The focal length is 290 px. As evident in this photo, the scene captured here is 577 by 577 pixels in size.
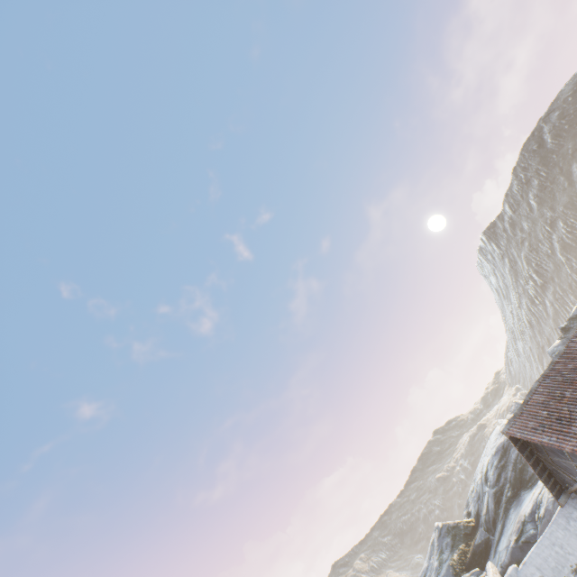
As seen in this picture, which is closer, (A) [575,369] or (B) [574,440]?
(B) [574,440]

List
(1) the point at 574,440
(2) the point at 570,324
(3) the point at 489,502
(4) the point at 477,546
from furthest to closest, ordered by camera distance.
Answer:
(2) the point at 570,324 → (3) the point at 489,502 → (4) the point at 477,546 → (1) the point at 574,440

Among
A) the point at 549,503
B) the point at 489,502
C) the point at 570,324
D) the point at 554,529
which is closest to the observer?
the point at 554,529

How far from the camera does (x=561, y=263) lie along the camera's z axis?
79500mm

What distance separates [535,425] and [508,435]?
3.94ft

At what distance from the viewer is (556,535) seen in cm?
1308

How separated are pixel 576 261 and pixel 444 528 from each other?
82.1 m

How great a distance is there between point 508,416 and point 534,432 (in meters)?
22.4

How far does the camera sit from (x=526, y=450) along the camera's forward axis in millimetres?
13422

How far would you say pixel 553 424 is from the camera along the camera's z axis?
477 inches

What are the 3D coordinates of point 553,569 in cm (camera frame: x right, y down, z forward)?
(1150, 1221, 1254)

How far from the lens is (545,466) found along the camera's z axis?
13453 millimetres

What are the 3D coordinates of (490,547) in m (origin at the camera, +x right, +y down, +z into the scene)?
(16.32, 20.90, 23.27)

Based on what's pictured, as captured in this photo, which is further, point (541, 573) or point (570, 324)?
point (570, 324)

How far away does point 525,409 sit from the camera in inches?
537

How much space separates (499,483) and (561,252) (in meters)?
82.7

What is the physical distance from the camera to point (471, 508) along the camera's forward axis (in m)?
29.8

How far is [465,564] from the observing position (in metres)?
23.4

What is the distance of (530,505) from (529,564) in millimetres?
9528

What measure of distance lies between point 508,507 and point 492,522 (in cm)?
226

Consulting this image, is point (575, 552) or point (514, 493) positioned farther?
point (514, 493)

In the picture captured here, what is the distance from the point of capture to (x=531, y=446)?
44.2 feet

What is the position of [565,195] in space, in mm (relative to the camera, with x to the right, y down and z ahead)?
(75013, -25248, 78062)
